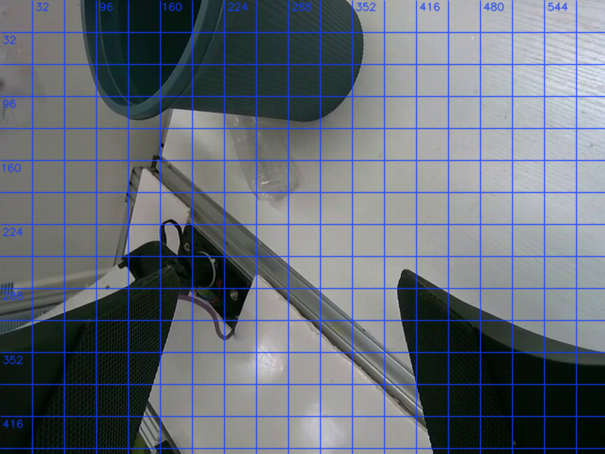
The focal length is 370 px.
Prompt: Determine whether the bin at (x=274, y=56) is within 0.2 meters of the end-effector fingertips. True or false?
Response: False.

